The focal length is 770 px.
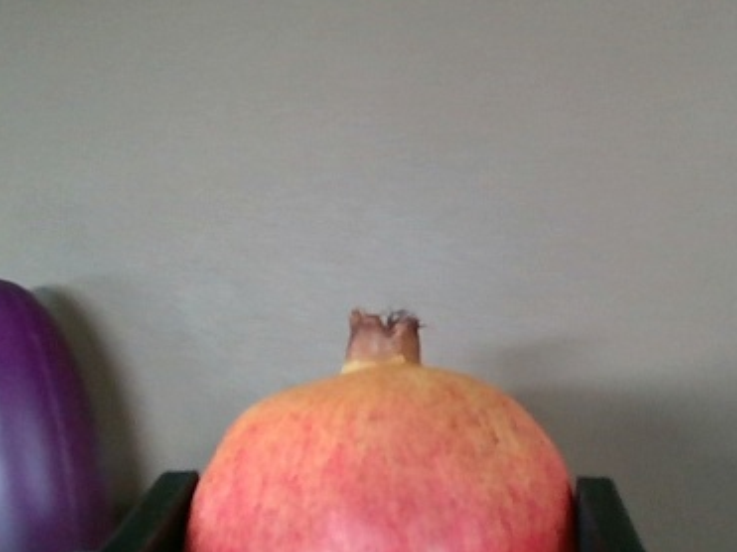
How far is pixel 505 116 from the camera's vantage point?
0.24m

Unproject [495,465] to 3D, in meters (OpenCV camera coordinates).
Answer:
(0.022, 0.033, 0.136)

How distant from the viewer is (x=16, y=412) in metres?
0.24

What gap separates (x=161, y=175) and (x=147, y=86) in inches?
1.31

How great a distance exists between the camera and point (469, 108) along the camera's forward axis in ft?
0.79

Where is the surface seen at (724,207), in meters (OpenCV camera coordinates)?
(0.104, -0.020, 0.215)

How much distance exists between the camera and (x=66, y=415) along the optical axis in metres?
0.24

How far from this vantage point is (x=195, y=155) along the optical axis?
0.27 metres

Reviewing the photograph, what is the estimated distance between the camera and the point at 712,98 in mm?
219

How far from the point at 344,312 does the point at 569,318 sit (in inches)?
2.75

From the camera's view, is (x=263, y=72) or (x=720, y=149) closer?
(x=720, y=149)

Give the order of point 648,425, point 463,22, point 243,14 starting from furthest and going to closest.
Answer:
point 243,14, point 463,22, point 648,425

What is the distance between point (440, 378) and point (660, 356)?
0.312 feet

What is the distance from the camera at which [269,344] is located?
252 mm

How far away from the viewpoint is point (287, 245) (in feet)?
0.83

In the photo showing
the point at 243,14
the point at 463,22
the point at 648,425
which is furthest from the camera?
the point at 243,14

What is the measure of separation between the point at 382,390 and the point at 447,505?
1.05 inches

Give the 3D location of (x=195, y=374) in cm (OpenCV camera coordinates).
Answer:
(-5.5, 3.1, 25.8)

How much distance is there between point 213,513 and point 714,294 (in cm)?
15.0

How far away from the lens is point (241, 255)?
0.26 metres

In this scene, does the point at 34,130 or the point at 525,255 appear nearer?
the point at 525,255

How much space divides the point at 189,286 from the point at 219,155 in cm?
4.5

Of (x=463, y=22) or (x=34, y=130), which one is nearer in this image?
(x=463, y=22)
